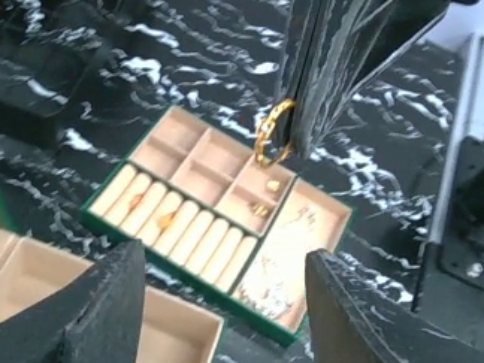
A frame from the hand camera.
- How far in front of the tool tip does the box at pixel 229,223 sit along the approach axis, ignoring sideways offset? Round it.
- That'd be 0.24 meters.
